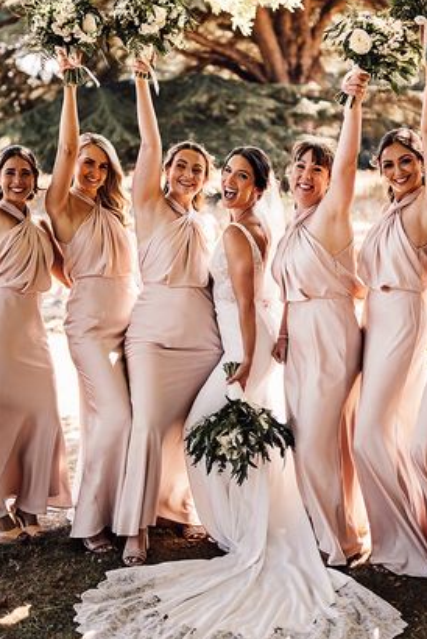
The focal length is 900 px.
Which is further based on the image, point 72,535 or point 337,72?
point 337,72

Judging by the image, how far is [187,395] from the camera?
560cm

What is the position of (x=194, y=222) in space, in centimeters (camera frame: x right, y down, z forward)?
(-12, -62, 572)

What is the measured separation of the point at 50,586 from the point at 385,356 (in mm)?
2314

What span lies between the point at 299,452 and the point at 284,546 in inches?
21.4

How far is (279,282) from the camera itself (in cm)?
551

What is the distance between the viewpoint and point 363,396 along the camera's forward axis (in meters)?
5.26

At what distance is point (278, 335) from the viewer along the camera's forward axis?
5.70 meters

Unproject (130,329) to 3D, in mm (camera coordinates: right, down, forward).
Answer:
(-528, 64, 5685)

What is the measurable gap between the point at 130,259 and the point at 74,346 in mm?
686

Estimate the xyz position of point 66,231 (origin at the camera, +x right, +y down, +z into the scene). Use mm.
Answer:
(-948, -567, 5754)

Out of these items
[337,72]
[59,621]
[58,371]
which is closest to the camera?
[59,621]

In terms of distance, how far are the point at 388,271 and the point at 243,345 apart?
0.97 meters

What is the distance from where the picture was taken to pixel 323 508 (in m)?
5.30

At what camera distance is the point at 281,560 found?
5076mm

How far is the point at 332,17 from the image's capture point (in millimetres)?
20706

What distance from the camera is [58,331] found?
13616 mm

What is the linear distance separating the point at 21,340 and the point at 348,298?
2064mm

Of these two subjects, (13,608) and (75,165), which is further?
(75,165)

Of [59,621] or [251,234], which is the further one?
[251,234]

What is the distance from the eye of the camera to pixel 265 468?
5.33m

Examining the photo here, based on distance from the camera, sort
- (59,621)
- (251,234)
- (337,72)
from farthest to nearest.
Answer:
(337,72), (251,234), (59,621)

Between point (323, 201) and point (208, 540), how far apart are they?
7.32ft
